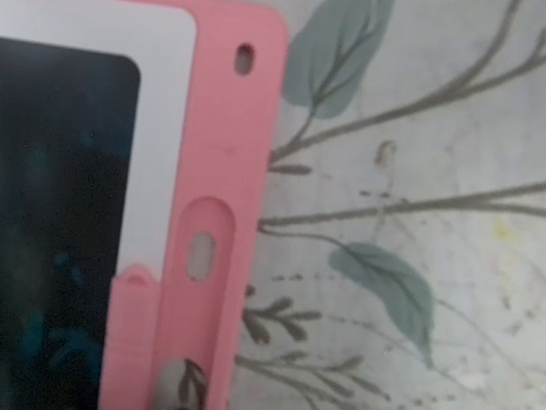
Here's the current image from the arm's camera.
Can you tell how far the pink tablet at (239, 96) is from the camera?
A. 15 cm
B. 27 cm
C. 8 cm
C. 8 cm
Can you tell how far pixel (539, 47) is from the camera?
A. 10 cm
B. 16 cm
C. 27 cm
A. 10 cm
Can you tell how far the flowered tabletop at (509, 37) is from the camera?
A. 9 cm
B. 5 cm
A. 9 cm
